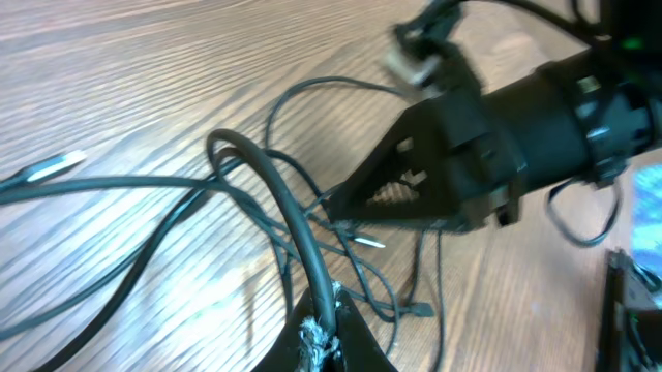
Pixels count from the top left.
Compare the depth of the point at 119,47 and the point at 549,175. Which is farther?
the point at 119,47
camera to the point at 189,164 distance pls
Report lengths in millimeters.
roughly 247 millimetres
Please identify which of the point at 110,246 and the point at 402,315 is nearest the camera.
the point at 110,246
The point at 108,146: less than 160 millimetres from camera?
no
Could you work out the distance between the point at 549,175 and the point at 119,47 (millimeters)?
roughly 301 millimetres
